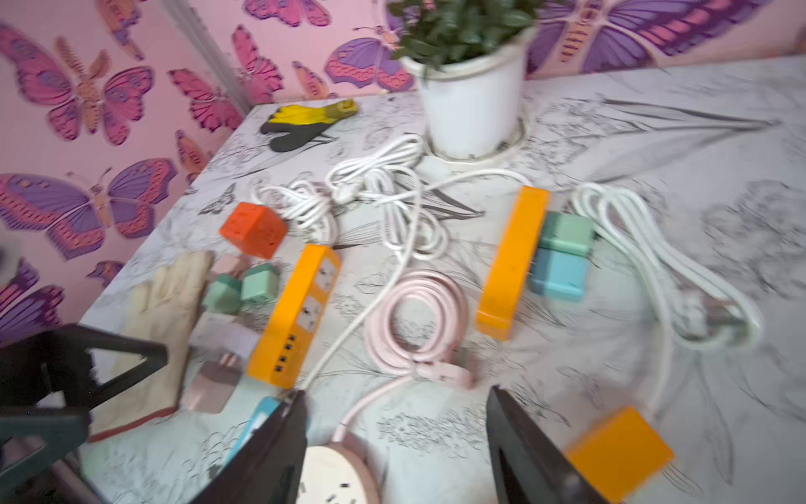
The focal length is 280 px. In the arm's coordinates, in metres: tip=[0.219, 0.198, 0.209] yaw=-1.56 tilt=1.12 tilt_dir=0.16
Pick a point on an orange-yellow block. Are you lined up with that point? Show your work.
Orange-yellow block: pixel (519, 244)
Going straight down, the gripper lands at: (463, 447)
Offset right in the picture ≈ 0.081 m
Offset up in the picture ≈ 0.155 m
Picture right, in the arm's axes = (cos(yaw), sin(yaw)) = (cos(-1.56), sin(-1.56)) = (0.011, -1.000)
Picture up, in the arm's axes = (-sin(yaw), cos(yaw)) = (1.000, 0.011)
Move = offset right * picture right + offset up * picture up = 0.081 * (0.011, -1.000) + 0.155 * (1.000, 0.011) = (0.156, -0.079) m
New position = tip + move = (0.219, 0.198) + (0.156, -0.079) = (0.375, 0.119) m
Length of the move = sqrt(0.156^2 + (-0.079)^2) = 0.175 m
Lined up (within 0.02 m)? 0.175 >= 0.02, so no
